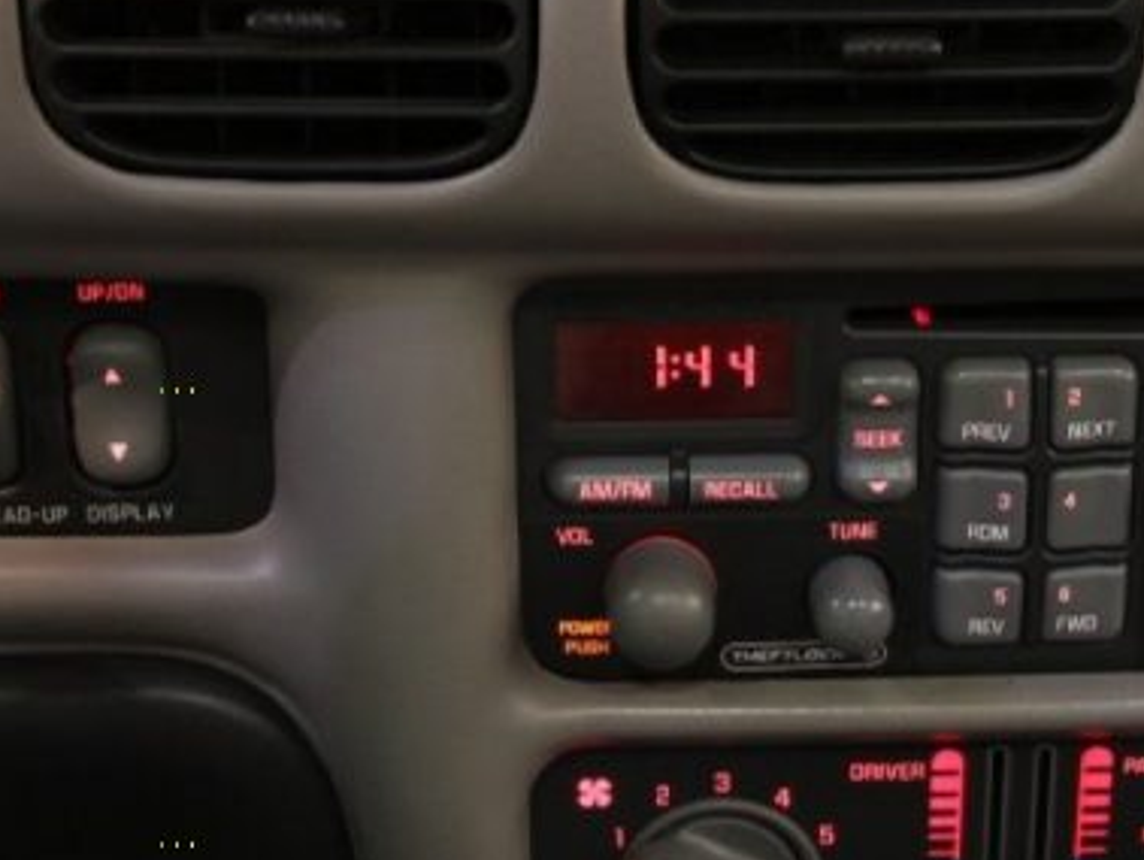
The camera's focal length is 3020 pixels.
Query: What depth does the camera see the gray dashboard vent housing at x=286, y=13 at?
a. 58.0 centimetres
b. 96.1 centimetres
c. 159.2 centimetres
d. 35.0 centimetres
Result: a. 58.0 centimetres
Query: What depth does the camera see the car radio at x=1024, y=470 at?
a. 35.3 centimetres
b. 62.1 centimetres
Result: b. 62.1 centimetres
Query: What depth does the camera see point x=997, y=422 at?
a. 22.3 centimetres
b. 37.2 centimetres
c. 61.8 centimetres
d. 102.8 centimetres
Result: c. 61.8 centimetres
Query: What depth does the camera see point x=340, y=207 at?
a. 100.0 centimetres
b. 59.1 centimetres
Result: b. 59.1 centimetres
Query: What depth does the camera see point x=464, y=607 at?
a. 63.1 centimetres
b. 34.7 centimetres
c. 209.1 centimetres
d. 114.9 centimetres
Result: a. 63.1 centimetres
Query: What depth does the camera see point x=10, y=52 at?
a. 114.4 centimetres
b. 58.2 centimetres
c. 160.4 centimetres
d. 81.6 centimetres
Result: b. 58.2 centimetres
